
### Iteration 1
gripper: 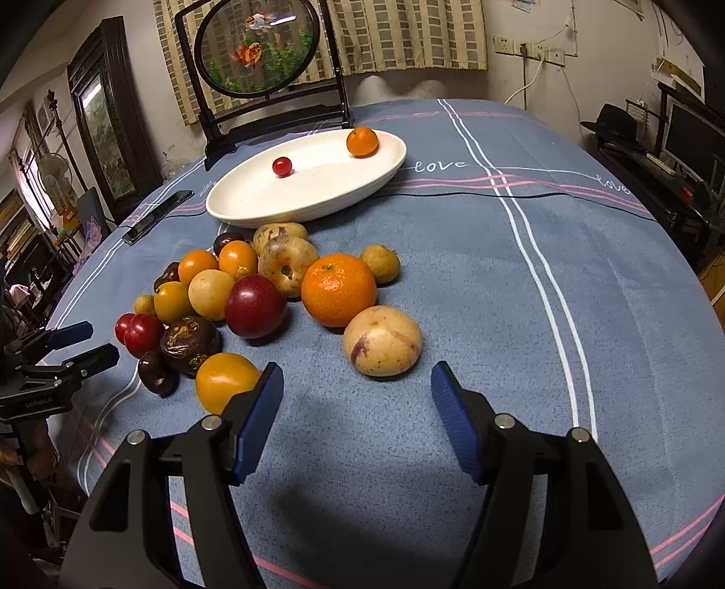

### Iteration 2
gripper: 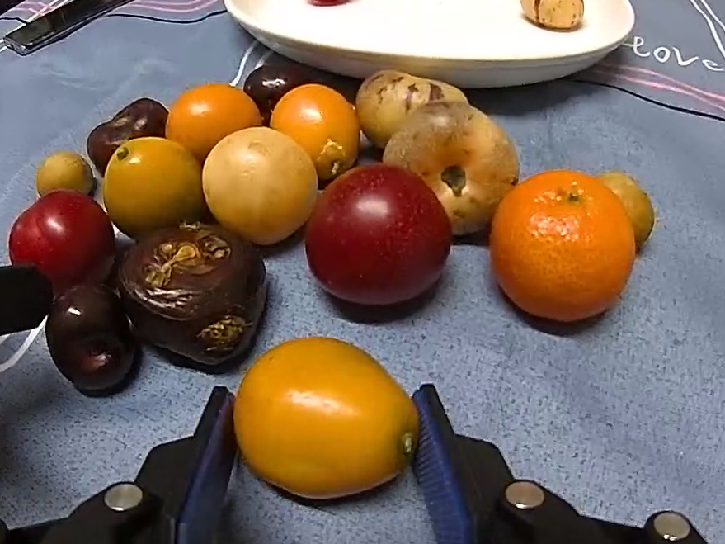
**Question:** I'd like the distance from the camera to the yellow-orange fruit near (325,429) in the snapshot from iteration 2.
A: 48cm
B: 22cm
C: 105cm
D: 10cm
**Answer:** D: 10cm

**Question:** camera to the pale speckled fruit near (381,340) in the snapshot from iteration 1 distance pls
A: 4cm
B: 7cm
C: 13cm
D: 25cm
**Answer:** C: 13cm

